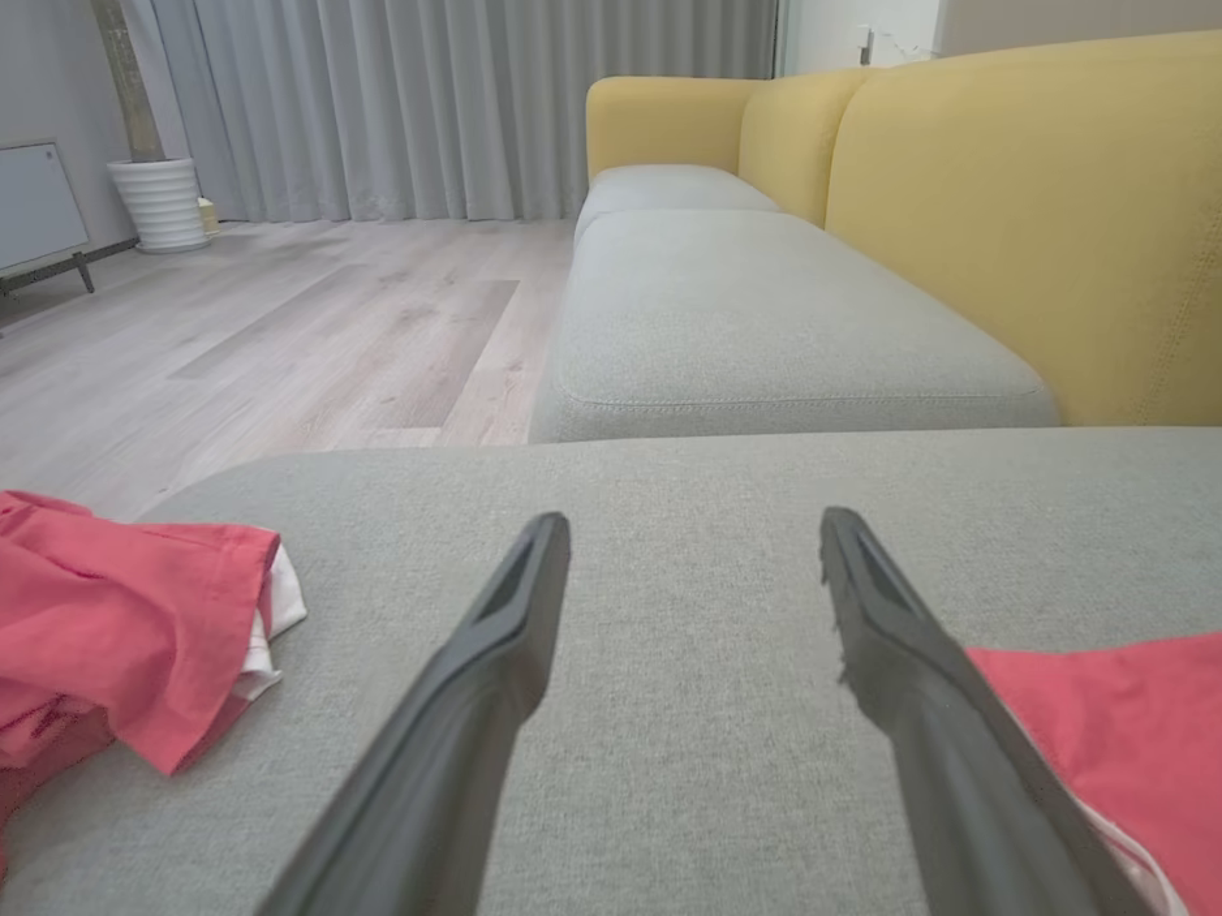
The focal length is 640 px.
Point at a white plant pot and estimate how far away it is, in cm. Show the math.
Position in the image: (154, 184)
Edge pixels: (129, 210), (198, 196)
Apparent span = √((198 − 129)² + (210 − 196)²) = 70 px
Real span ≈ 28.2 cm
Distance from the camera = focal length × real span / apparent span = 640 × 28.2 / 70 = 257.8 cm
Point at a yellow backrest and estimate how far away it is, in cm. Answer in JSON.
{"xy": [1179, 203], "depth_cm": 57.1}
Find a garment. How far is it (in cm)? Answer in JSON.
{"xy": [56, 620], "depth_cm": 21.9}
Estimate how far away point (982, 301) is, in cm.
87.9
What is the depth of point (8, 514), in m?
0.244
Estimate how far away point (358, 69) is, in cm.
314.0
